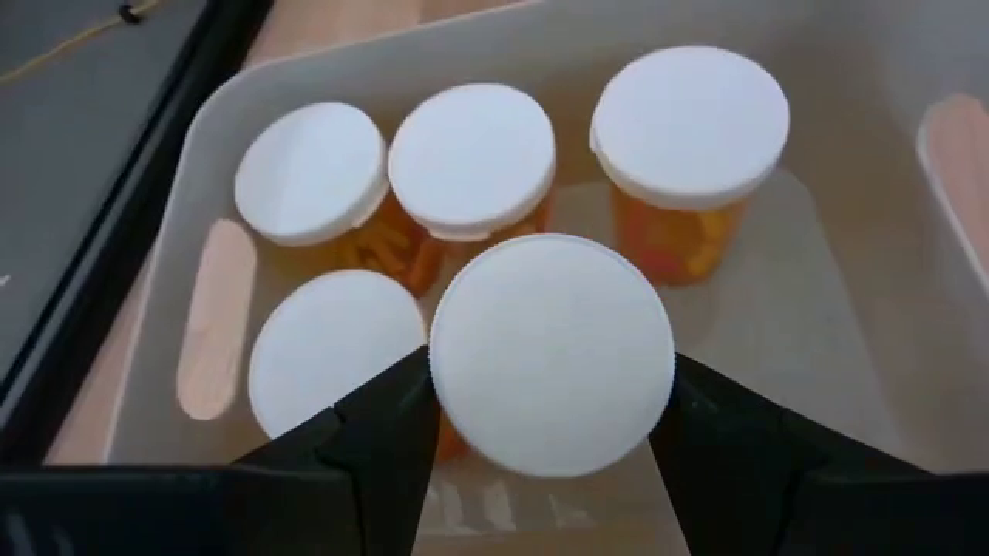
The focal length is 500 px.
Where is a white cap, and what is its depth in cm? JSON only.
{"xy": [550, 337], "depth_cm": 9.5}
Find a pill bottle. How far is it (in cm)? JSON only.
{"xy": [472, 156], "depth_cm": 13.5}
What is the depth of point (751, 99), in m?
0.115
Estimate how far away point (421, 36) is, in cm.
13.8
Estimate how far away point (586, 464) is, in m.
0.089
